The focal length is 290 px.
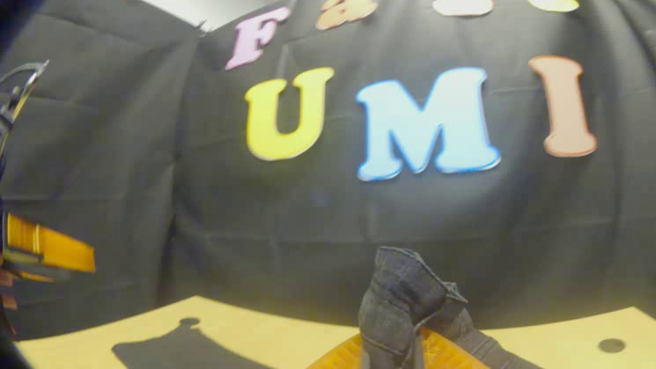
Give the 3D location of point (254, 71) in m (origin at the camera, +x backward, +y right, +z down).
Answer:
(-0.988, -0.287, -0.477)

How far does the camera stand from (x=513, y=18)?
651mm

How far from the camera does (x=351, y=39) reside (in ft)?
2.965

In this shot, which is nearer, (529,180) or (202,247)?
(529,180)

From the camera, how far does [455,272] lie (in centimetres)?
64.9

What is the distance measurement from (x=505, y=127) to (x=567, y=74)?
29.5cm

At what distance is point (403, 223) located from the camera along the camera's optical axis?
725mm

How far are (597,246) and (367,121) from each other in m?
0.760

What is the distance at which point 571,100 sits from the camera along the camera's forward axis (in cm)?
55.7

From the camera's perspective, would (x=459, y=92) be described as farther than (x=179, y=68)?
No

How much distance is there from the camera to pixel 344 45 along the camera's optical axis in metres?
0.907

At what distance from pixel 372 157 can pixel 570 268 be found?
640mm

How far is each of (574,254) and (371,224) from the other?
566 mm

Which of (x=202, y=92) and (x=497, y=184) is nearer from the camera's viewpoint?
(x=497, y=184)

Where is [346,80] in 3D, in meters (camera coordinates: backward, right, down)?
(-0.862, 0.046, -0.372)

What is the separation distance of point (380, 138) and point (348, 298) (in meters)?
0.513

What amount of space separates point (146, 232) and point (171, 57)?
1061mm

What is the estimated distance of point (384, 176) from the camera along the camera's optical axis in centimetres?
76.8

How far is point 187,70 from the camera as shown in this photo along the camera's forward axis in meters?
1.243

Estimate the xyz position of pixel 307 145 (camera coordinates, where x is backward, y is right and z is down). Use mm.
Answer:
(-863, -62, -133)

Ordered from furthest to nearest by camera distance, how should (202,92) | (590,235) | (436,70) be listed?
1. (202,92)
2. (436,70)
3. (590,235)

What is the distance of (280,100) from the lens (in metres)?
0.922

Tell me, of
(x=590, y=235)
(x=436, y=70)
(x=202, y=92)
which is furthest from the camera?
(x=202, y=92)
